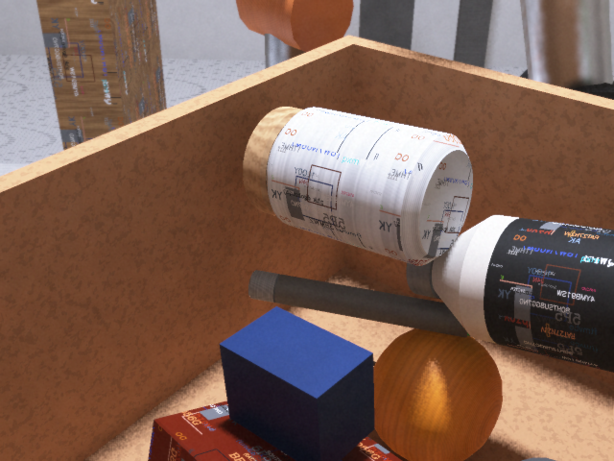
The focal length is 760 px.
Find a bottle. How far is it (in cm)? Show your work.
Pixel: (530, 287)
Edges: (506, 345), (523, 218)
Apparent span = sqrt((523 - 506)**2 + (345 - 218)**2) = 128 px
Actual span ~ 5.7 cm
Distance = focal length * actual span / apparent span = 760 * 5.7 / 128 = 33.8 cm
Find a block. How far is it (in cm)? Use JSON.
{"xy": [299, 386], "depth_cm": 27.3}
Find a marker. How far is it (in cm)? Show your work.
Pixel: (355, 303)
Edges: (357, 317), (363, 288)
Apparent span = sqrt((363 - 357)**2 + (317 - 288)**2) = 30 px
Actual span ~ 1.5 cm
Distance = focal length * actual span / apparent span = 760 * 1.5 / 30 = 38.0 cm
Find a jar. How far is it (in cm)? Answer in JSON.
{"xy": [361, 181], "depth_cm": 32.9}
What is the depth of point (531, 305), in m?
0.32
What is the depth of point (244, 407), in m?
0.30
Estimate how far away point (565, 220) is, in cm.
42.7
